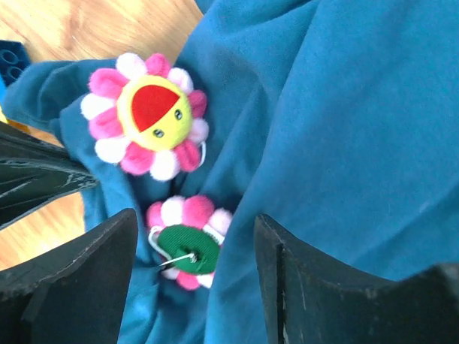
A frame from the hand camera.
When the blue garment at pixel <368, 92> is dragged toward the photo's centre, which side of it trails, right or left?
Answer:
right
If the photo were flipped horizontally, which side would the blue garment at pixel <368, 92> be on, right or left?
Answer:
left
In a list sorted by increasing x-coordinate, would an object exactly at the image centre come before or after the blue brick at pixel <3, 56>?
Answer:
after
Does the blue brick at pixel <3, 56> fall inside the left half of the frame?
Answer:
yes
